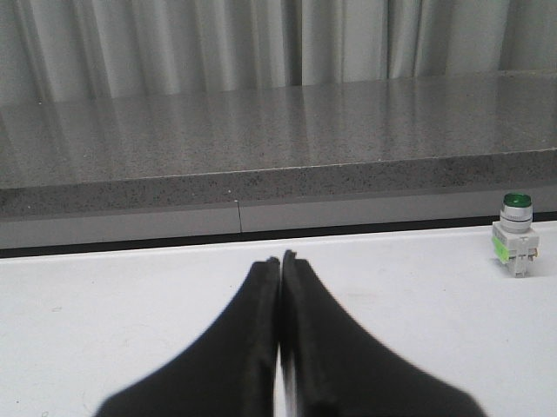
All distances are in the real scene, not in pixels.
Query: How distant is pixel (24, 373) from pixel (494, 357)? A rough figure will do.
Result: about 39 centimetres
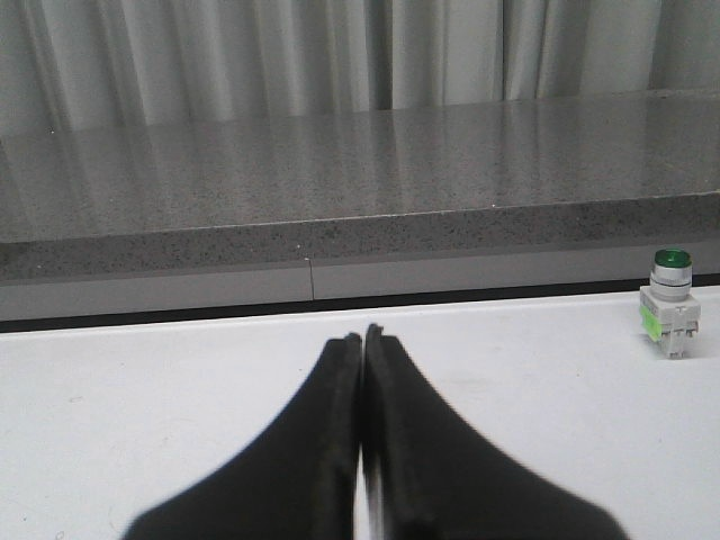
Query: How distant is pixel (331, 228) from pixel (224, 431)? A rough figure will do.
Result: about 20 centimetres
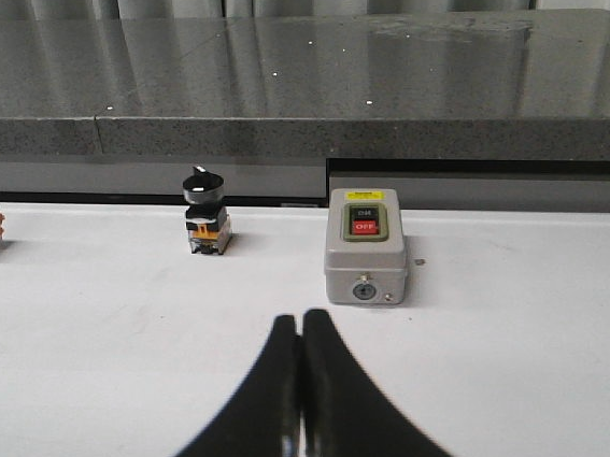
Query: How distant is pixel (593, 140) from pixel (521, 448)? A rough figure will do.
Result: about 29 centimetres
